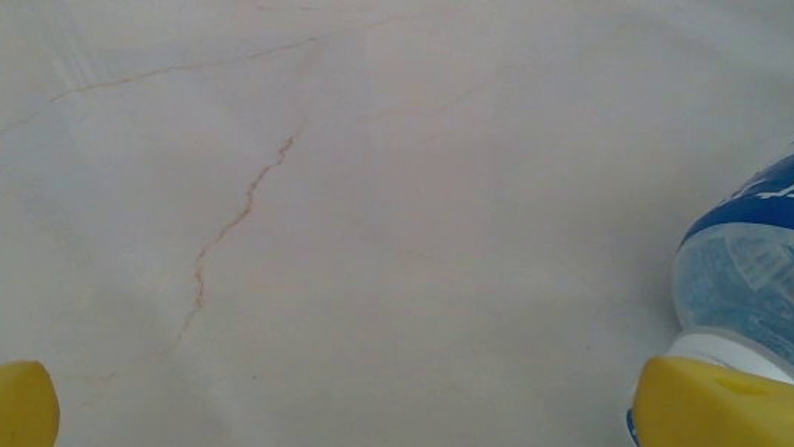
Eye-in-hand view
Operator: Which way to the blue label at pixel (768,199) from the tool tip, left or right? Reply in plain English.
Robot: To bring the tool in line with the blue label at pixel (768,199), nudge it right.
